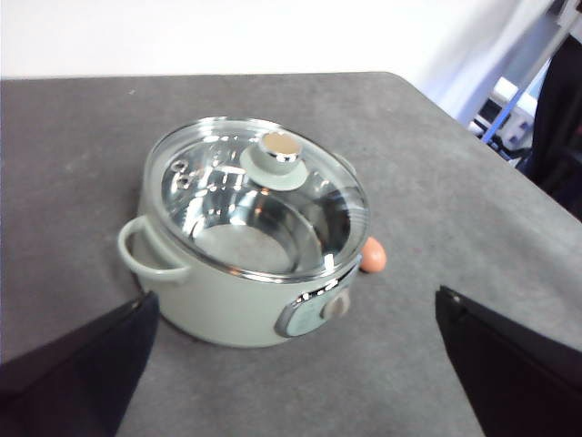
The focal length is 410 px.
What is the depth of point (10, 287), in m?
0.42
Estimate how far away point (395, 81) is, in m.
1.11
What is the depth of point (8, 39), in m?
0.60
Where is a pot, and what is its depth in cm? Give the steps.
Position in the image: (219, 301)
Edges: (140, 194), (356, 275)
Span in the image = √((356 − 140)² + (275 − 194)²) = 231 px
Real span ≈ 22.4 cm
Depth = focal length × real span / span in the image = 410 × 22.4 / 231 = 39.8 cm
